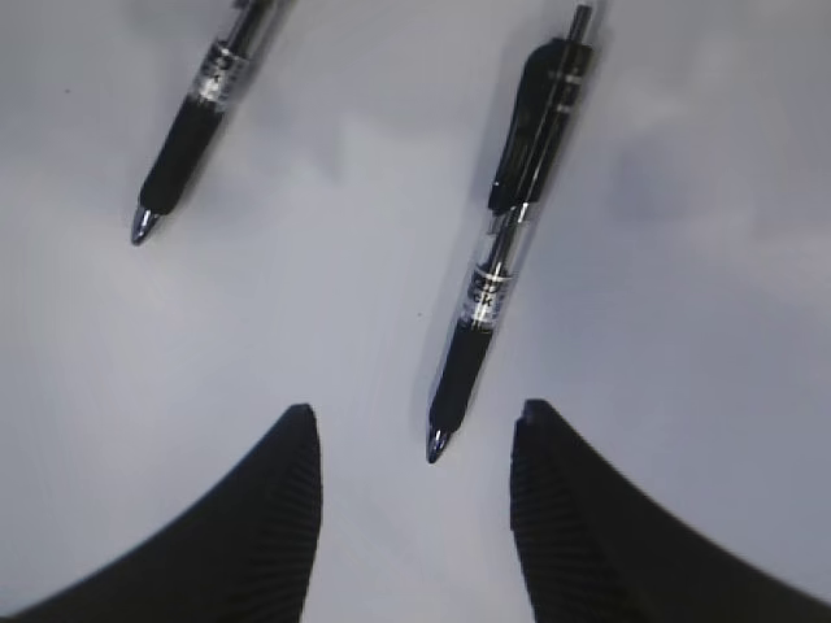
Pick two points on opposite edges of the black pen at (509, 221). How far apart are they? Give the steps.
Physical size ~ 13.8 cm
Edges: (437, 460), (565, 38)
Size in the image = sqrt((565 - 437)**2 + (460 - 38)**2) = 441 px
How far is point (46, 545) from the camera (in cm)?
29.3
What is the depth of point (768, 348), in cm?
18.7
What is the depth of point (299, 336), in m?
0.223
